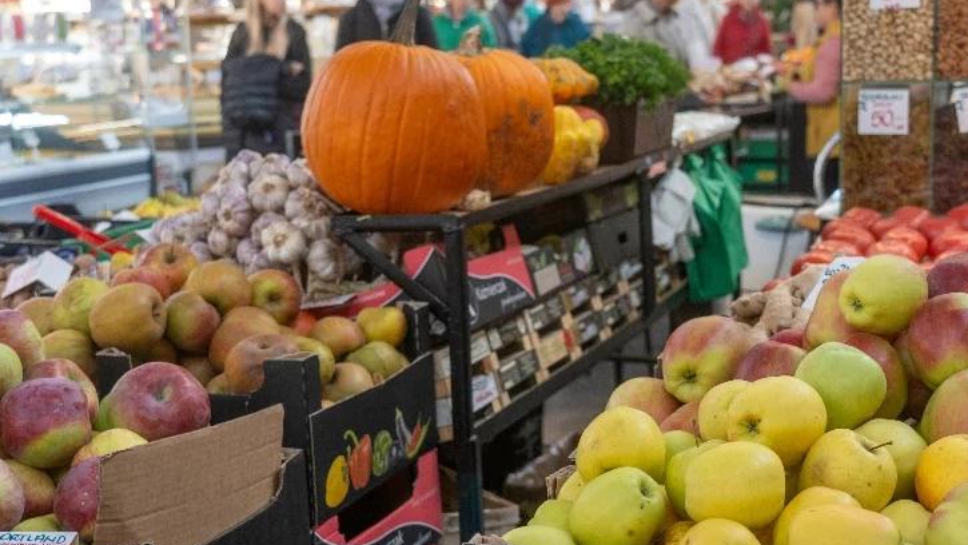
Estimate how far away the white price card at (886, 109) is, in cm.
475.0
